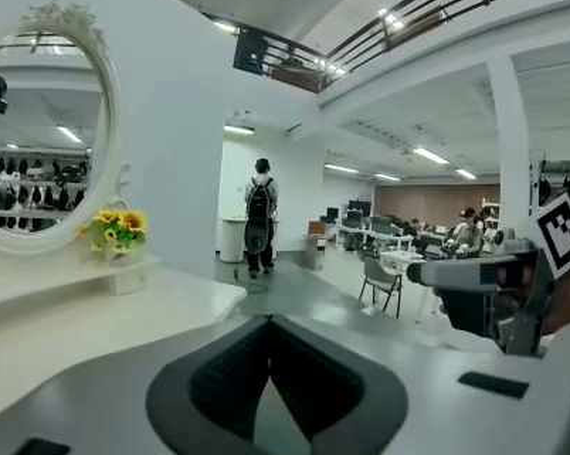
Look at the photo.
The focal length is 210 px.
- the camera and the point at (271, 43) more than 5.8 meters apart?
- nope
- the camera and the point at (288, 31) more than 7.1 meters apart?
- nope
- the camera and the point at (251, 91) more than 3.4 meters apart?
- nope
- the camera and the point at (387, 189) more than 13 meters apart?
- nope
- the camera and the point at (207, 183) more than 0.6 meters apart?
- yep
- the camera and the point at (202, 119) more than 0.37 meters apart?
- yep
- What's the distance from my viewpoint to the point at (207, 133)?
- Looks like 0.94 meters.
- What's the as-the-crow-flies distance from the point at (288, 31) to the point at (202, 119)?
- Best guess: 5.30 meters.
